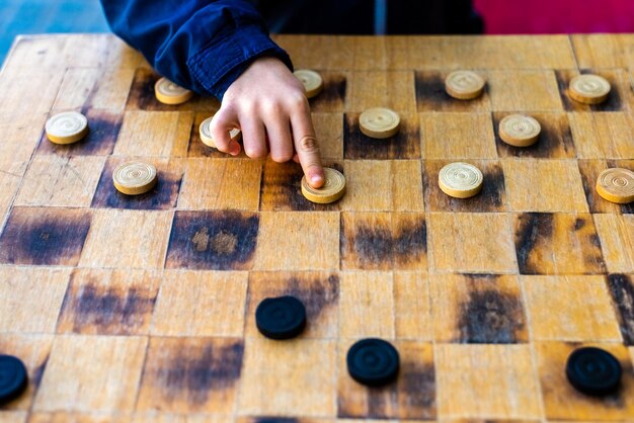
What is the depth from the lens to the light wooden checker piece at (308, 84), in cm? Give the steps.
Edges: (298, 69), (313, 97)
Actual size across the line of sight ≈ 2.3 cm
Size in pixels = √((313 - 298)² + (97 - 69)²) = 32 px
Focal length ≈ 1080 px
Depth = focal length · actual size / size in pixels = 1080 · 2.3 / 32 = 77.6 cm
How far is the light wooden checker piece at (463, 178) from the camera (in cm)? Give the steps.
Edges: (437, 180), (483, 180)
Actual size across the line of sight ≈ 2.9 cm
Size in pixels = 483 - 437 = 46 px
Depth = focal length · actual size / size in pixels = 1080 · 2.9 / 46 = 68.1 cm
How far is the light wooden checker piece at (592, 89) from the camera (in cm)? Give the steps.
Edges: (568, 89), (611, 89)
Actual size across the line of sight ≈ 3.1 cm
Size in pixels = 611 - 568 = 43 px
Depth = focal length · actual size / size in pixels = 1080 · 3.1 / 43 = 77.9 cm
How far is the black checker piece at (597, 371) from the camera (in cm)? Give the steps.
Edges: (565, 371), (622, 371)
Actual size across the line of sight ≈ 3.1 cm
Size in pixels = 622 - 565 = 57 px
Depth = focal length · actual size / size in pixels = 1080 · 3.1 / 57 = 58.7 cm
